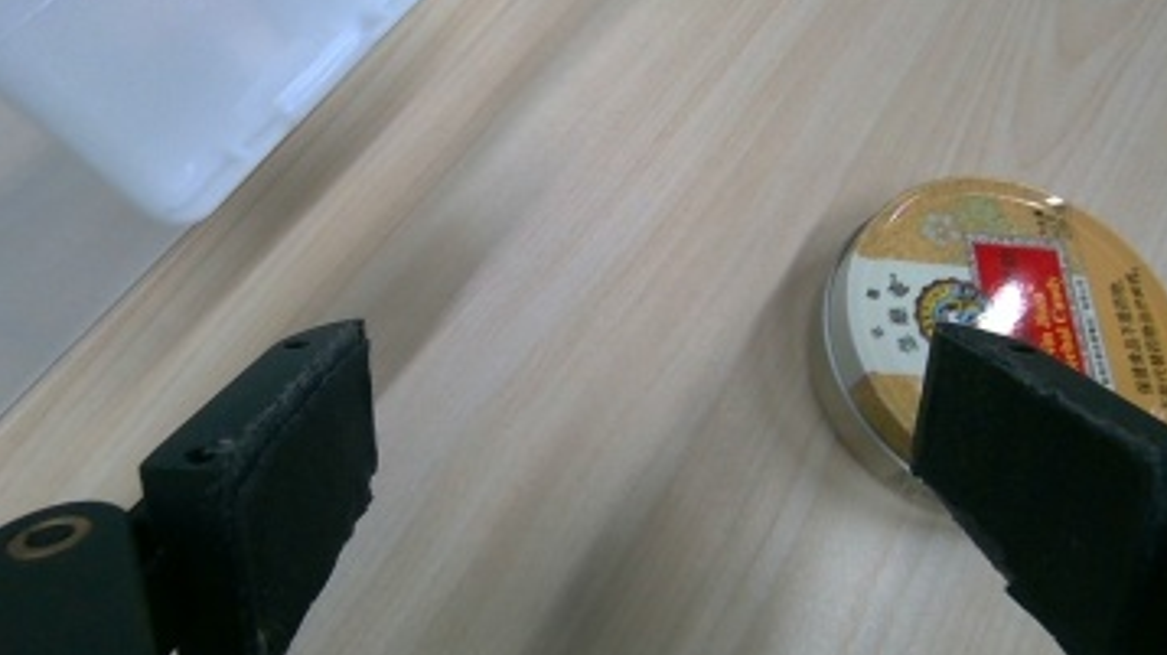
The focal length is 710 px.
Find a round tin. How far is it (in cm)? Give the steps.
Position in the image: (979, 252)
Edge pixels: (815, 359), (1159, 281)
Size in pixels = √((1159 - 815)² + (359 - 281)²) = 353 px
True size ≈ 7.2 cm
Distance from the camera = focal length × true size / size in pixels = 710 × 7.2 / 353 = 14.5 cm
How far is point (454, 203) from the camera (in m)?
0.170
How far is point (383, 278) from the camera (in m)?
0.161
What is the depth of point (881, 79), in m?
0.193
